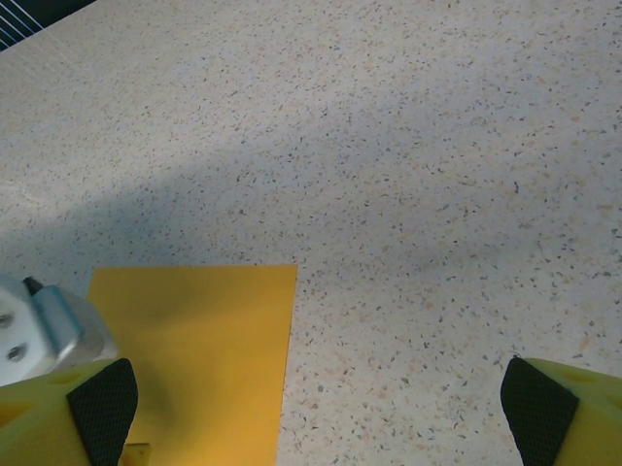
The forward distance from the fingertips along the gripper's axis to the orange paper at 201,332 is 14.4 cm.
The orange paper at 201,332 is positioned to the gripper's left.
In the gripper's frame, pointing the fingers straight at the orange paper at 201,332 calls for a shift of 8.1 cm left and 10.9 cm down.
